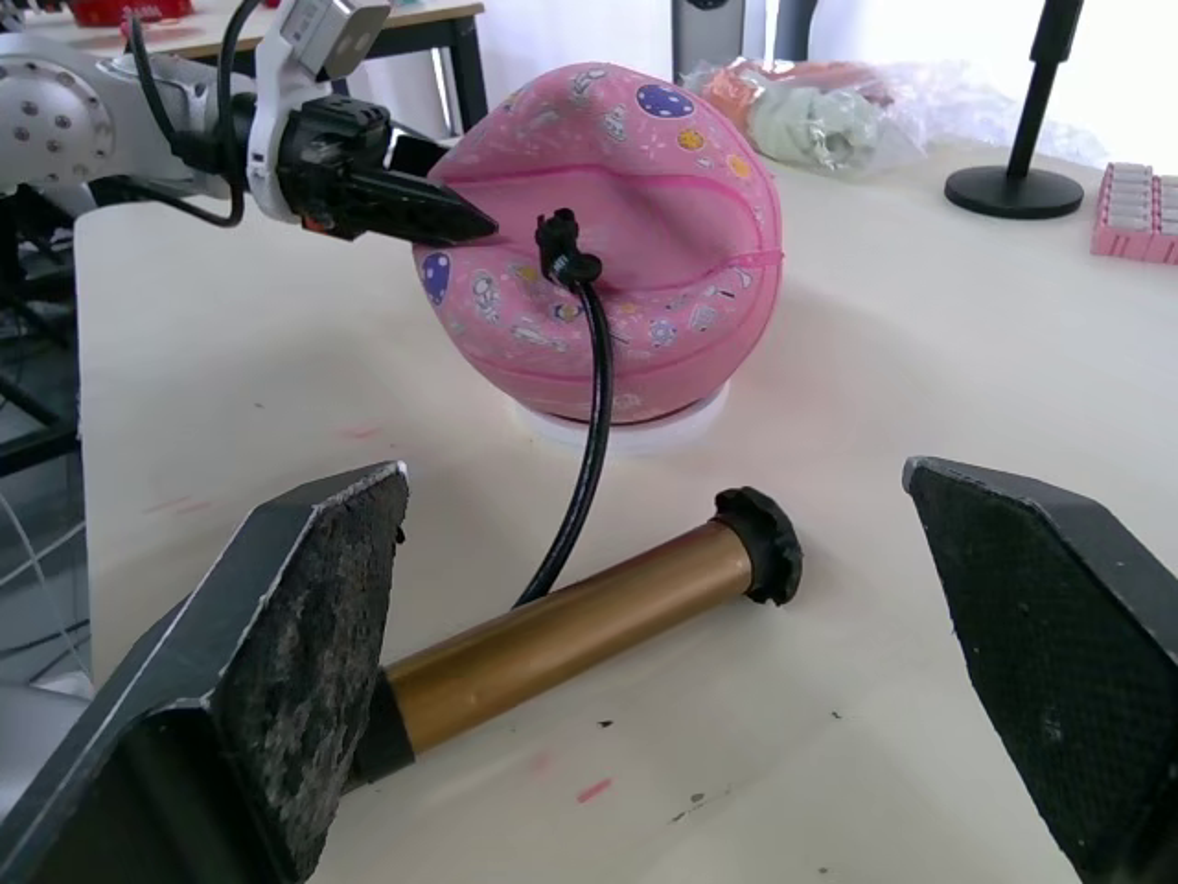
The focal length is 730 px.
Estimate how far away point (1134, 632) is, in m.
0.061
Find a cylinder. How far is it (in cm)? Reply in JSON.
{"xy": [518, 654], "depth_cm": 23.4}
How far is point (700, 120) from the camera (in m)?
0.292
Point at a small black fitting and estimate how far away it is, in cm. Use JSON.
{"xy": [766, 535], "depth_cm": 26.4}
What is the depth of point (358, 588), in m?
0.083
